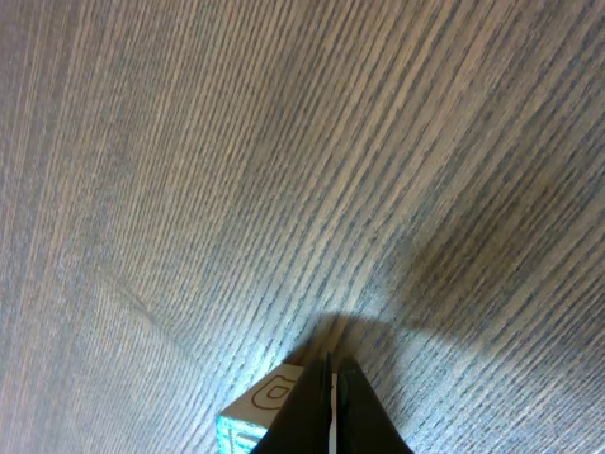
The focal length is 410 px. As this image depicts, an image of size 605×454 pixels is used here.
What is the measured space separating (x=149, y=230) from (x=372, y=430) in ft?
0.389

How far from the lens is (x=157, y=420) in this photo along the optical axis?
0.563 feet

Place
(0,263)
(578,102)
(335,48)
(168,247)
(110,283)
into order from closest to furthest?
1. (578,102)
2. (335,48)
3. (168,247)
4. (110,283)
5. (0,263)

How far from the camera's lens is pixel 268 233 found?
0.418 ft

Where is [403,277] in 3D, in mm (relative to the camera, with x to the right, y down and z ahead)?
(27, 13, 107)

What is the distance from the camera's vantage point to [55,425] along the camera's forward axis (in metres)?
0.215

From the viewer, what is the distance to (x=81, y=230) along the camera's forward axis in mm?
176

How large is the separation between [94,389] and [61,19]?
0.506 ft

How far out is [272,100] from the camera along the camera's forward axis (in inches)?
4.68

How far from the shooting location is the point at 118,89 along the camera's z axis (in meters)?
0.151

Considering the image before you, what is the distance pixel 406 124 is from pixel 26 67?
16.4 centimetres

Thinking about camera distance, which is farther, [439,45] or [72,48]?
[72,48]

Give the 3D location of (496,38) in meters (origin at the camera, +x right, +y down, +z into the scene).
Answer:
(0.043, -0.042, 0.087)

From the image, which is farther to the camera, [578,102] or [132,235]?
[132,235]

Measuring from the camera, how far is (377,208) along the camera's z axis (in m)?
0.108

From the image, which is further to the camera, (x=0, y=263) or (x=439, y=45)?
(x=0, y=263)

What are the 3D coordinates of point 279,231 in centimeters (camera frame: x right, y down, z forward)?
(-0.7, 0.1, 12.5)

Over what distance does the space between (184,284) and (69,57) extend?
9.7 centimetres

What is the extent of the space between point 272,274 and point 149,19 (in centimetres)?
9.3

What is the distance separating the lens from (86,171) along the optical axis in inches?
6.59

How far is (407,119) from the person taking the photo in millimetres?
100

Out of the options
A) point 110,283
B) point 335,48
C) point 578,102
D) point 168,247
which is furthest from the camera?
point 110,283
